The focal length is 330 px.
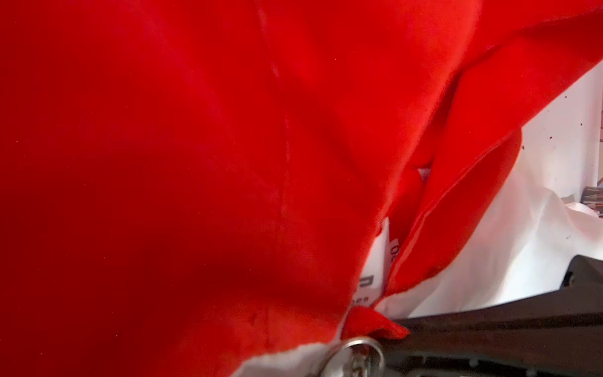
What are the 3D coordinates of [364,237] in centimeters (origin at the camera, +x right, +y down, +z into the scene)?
(1.8, 1.3, 9.0)

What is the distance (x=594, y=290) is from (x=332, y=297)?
0.300 feet

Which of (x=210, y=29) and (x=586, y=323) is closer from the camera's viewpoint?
(x=210, y=29)

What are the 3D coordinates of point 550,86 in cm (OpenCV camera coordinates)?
(9.5, -3.7, 11.3)

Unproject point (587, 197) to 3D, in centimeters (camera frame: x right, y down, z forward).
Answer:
(34.7, 1.0, 34.4)

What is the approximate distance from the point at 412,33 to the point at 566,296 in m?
0.10

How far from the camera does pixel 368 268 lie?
10.9 cm

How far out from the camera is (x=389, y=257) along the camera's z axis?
4.67 inches

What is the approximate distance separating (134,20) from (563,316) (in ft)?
0.41

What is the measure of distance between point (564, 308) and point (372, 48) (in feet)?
0.32

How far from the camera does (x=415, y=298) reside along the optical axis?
4.91 inches

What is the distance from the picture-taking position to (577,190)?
33.1 centimetres

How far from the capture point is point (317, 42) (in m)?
0.06

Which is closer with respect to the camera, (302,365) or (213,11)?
(213,11)

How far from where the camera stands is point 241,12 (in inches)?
2.34

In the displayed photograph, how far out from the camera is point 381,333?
0.344ft

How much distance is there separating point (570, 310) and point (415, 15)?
0.10m

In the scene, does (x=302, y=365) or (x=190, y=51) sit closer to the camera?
(x=190, y=51)

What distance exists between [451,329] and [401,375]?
22mm

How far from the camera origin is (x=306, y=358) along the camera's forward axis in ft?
0.30

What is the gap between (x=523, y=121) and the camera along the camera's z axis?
0.372 ft
